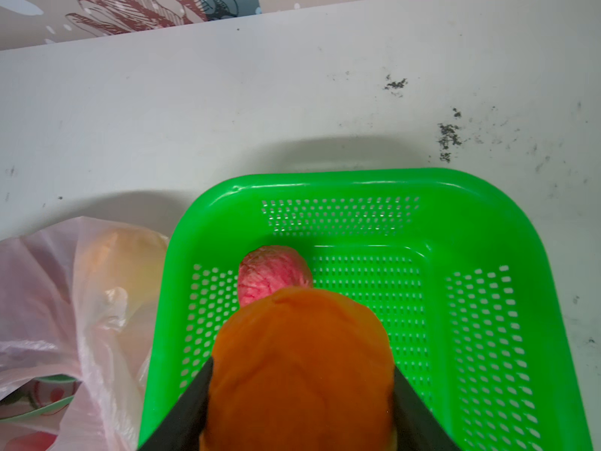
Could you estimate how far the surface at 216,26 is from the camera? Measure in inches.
15.0 inches
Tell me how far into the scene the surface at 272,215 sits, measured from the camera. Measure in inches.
9.2 inches
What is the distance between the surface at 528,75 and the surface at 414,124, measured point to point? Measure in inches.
5.8 inches
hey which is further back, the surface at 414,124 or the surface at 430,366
The surface at 414,124
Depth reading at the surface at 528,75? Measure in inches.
11.9 inches
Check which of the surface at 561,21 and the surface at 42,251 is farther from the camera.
The surface at 561,21
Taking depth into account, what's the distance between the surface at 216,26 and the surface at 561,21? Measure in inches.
18.3 inches
